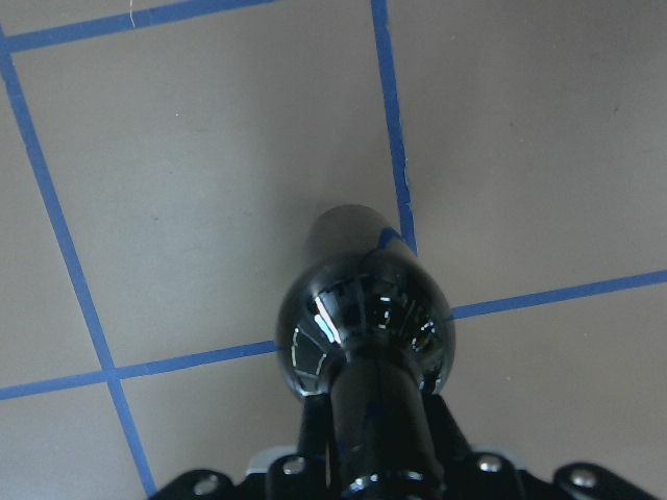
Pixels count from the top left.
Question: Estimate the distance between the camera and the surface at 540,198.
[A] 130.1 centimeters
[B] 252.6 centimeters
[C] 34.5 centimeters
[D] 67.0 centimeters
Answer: C

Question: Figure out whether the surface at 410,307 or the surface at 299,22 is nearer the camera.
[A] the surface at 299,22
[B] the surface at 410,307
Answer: B

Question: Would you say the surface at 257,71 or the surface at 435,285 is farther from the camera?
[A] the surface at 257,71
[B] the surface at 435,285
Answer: A

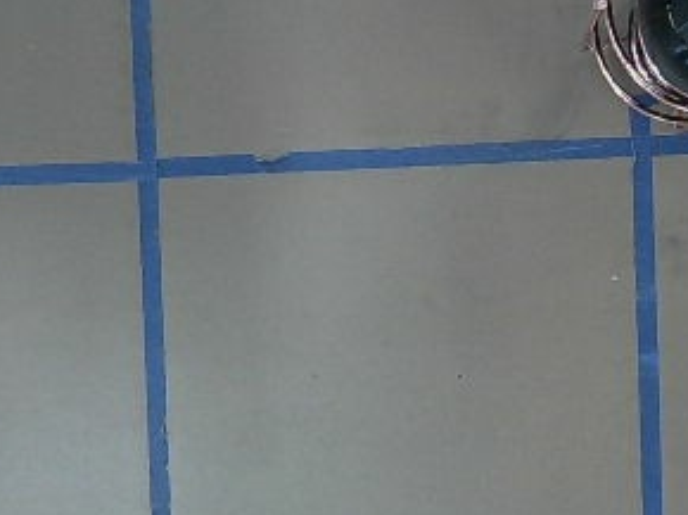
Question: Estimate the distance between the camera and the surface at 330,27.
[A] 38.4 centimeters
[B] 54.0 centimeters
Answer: B

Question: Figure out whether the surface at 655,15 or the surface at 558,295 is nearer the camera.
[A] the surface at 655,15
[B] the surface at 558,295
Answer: A

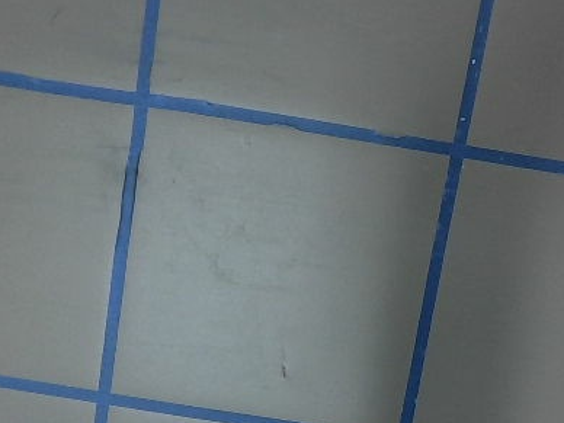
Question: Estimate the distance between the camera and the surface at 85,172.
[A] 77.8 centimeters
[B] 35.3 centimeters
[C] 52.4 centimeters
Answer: C

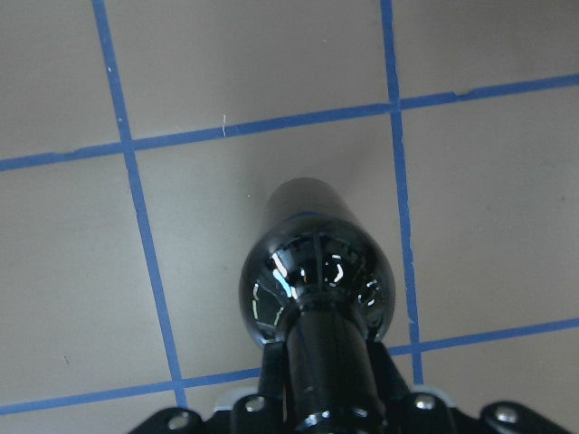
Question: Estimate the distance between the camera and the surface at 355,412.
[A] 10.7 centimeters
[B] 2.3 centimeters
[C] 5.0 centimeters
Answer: A

